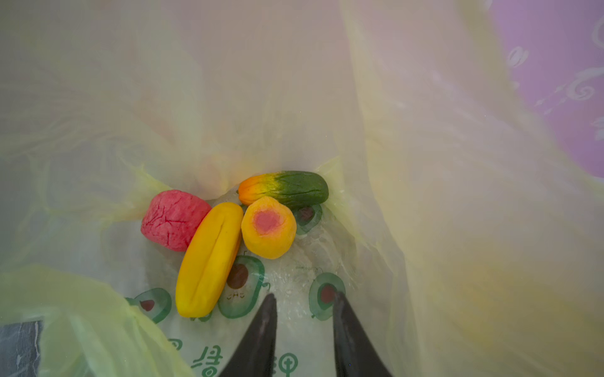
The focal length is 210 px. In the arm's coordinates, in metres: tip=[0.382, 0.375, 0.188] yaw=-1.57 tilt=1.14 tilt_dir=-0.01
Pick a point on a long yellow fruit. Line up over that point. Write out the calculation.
Long yellow fruit: pixel (212, 249)
Where the gripper would land: (297, 339)
Error right in the image: about -0.095 m
Error up in the image: about 0.074 m
Image right, in the arm's axes = (cos(yaw), sin(yaw)) = (cos(-1.57), sin(-1.57)) = (0.001, -1.000)
Image up, in the arm's axes = (-sin(yaw), cos(yaw)) = (1.000, 0.001)
Move = error right * image right + error up * image up = -0.095 * (0.001, -1.000) + 0.074 * (1.000, 0.001) = (0.074, 0.095) m
Goal = tip + move = (0.382, 0.375) + (0.074, 0.095) = (0.456, 0.470) m
Length of the move = sqrt(0.074^2 + 0.095^2) = 0.120 m
Lined up already (within 0.02 m)? 0.120 >= 0.02, so no
